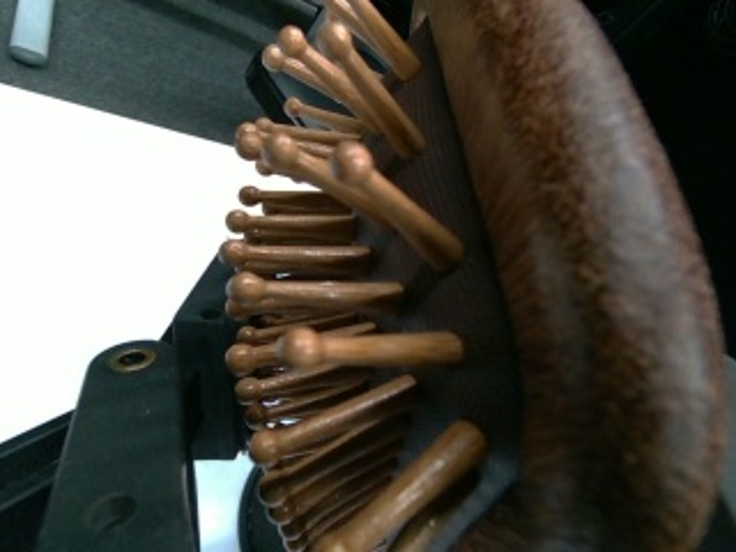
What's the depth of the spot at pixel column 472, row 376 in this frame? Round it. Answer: 6 centimeters
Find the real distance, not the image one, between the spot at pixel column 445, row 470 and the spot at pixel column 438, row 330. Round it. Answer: 2 centimeters
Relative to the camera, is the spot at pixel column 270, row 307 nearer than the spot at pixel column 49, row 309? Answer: yes
